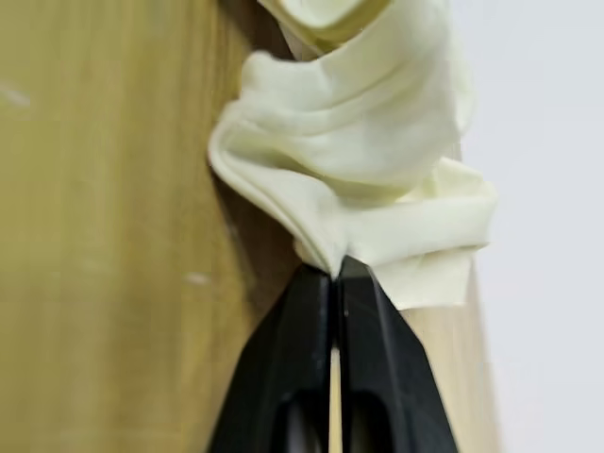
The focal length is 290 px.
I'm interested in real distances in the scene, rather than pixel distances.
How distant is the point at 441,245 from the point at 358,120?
0.255 feet

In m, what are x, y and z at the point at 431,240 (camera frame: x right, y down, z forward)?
(0.059, -0.001, 0.136)

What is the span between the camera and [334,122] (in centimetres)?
9.8

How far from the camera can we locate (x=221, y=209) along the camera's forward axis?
3.84 inches

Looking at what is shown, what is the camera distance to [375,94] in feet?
0.32

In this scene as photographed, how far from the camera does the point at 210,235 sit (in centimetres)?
9.5

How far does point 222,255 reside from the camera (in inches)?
3.86

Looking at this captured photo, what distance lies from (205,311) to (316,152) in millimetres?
64

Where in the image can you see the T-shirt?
[363, 180]

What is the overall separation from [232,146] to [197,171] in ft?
0.05

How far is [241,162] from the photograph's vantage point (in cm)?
9.1

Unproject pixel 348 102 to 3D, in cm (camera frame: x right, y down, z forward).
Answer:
(1.4, -4.8, 9.8)

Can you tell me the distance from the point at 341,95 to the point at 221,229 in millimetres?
61

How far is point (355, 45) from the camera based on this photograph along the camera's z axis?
0.305 ft

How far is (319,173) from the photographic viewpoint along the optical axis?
9.9cm
